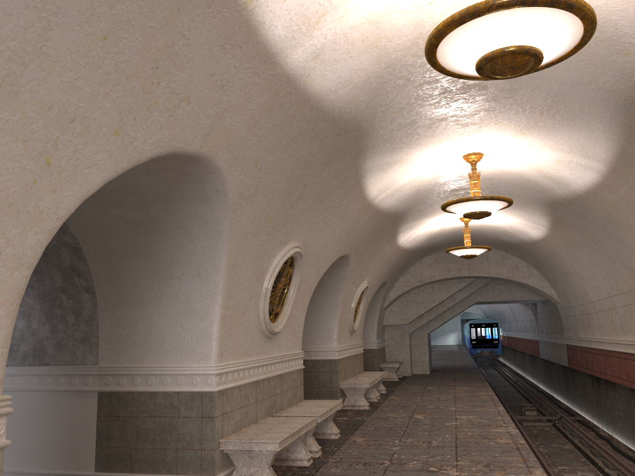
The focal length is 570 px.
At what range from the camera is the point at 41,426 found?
587cm

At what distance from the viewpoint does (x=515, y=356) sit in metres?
32.8

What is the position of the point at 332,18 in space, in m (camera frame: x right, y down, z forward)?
(0.11, -1.57, 4.06)

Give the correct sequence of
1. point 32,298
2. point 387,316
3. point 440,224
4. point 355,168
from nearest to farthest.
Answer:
point 32,298 → point 355,168 → point 440,224 → point 387,316

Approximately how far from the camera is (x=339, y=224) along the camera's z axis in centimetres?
844

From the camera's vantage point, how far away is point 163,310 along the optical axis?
5.72 m

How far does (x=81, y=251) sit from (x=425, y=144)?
4.39 meters

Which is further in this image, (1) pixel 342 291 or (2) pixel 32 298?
(1) pixel 342 291

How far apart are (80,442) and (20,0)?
15.4 ft

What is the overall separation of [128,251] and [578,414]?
14.9 metres

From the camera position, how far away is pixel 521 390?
900 inches

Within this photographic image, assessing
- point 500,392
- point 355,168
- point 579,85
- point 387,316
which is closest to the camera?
point 579,85

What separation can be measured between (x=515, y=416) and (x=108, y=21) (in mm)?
15580

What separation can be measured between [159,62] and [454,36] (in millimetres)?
1737

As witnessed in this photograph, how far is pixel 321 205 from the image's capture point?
7.21 metres

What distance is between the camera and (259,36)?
148 inches

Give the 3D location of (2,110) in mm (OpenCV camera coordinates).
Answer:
(-1436, -581, 2590)

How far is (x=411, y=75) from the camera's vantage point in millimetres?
5391

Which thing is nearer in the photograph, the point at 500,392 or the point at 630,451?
the point at 630,451

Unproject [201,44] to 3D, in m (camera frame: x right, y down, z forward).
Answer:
(-0.71, -1.18, 3.45)

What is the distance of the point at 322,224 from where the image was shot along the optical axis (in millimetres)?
7774

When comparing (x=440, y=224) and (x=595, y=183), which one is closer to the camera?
(x=595, y=183)

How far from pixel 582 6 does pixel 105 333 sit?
5.10 m
